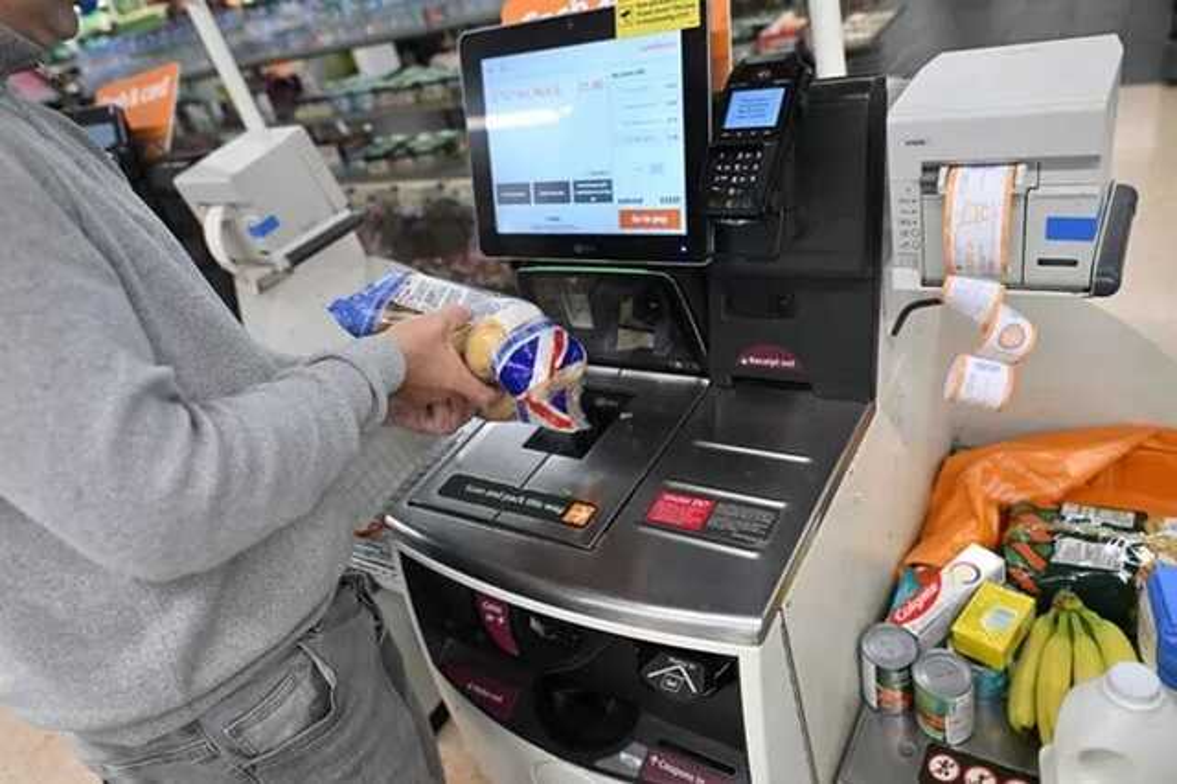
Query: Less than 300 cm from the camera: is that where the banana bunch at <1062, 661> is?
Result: Yes
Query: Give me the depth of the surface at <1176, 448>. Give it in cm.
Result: 139.3 cm
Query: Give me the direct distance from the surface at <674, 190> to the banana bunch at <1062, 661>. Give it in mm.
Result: 691 mm
